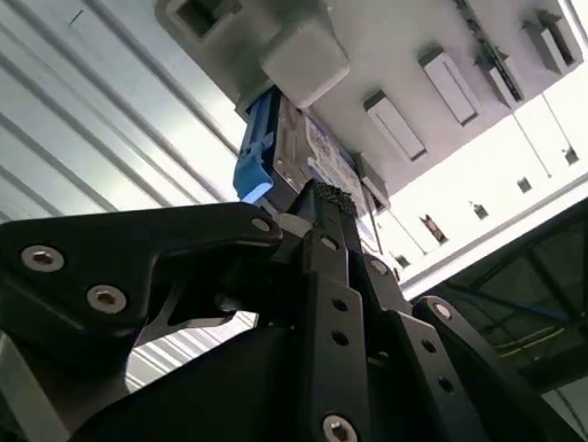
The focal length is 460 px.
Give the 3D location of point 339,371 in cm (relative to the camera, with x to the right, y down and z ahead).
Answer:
(0.8, 2.5, 7.4)

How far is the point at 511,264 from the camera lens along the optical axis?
1379 millimetres

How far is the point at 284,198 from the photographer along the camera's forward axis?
20.3 centimetres

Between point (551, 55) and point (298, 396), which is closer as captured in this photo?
point (298, 396)

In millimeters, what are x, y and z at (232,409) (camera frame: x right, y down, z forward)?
(-9, 29, 68)

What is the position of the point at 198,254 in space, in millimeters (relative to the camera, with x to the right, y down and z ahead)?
(-20, 7, 96)

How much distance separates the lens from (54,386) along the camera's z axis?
0.214ft

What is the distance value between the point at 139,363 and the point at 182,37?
1.132ft

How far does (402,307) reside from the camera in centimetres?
11.3

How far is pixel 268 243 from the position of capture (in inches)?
4.24

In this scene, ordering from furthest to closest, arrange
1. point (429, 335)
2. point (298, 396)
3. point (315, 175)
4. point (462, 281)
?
point (462, 281) → point (315, 175) → point (429, 335) → point (298, 396)

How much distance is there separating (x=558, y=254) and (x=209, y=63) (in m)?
1.396

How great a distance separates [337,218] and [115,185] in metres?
0.286

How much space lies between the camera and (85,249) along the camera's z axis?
7.9cm

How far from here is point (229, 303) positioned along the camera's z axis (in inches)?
4.27

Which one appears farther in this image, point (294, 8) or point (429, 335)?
point (294, 8)

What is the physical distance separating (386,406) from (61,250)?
6.3 cm

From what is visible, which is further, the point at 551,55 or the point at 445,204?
the point at 445,204

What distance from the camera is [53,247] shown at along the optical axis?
7.6 cm

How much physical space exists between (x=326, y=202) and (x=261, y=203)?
0.193 feet

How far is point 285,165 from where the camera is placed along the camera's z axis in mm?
209

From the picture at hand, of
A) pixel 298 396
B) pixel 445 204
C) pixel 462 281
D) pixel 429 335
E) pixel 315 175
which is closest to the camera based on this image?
pixel 298 396

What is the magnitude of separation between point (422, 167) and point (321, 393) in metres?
0.312
